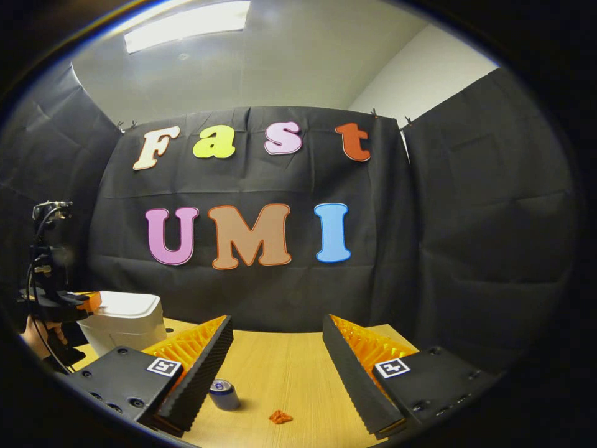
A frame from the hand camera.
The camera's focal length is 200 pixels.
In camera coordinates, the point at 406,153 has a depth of 42 inches.
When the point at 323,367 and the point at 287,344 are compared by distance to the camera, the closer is the point at 323,367.
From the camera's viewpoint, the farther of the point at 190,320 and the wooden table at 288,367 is the point at 190,320.
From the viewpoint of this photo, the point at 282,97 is 77 inches away.
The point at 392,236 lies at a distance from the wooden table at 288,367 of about 29 inches.
